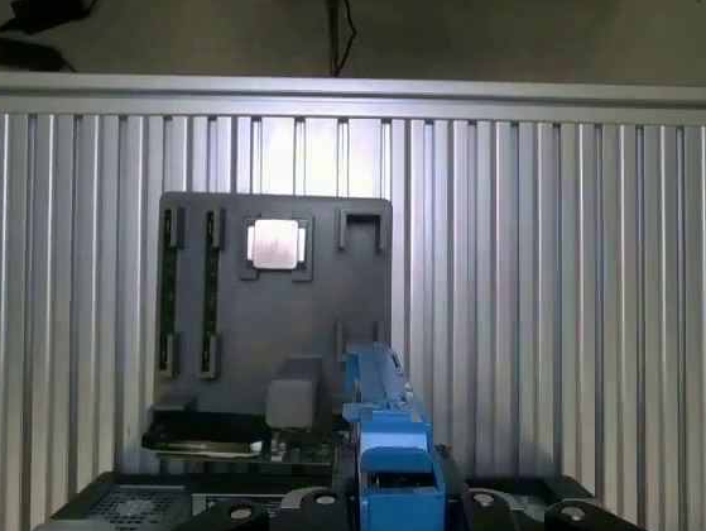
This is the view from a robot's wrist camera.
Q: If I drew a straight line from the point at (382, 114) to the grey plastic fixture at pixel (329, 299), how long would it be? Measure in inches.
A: ~6.9 inches
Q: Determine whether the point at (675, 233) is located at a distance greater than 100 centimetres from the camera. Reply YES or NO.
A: NO
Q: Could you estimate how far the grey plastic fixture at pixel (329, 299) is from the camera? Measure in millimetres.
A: ~438 millimetres
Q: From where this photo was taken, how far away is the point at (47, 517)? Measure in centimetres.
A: ~42.9 centimetres
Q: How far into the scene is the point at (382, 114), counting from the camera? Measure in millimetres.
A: ~456 millimetres
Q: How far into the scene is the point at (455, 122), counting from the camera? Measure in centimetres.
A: ~46.0 centimetres
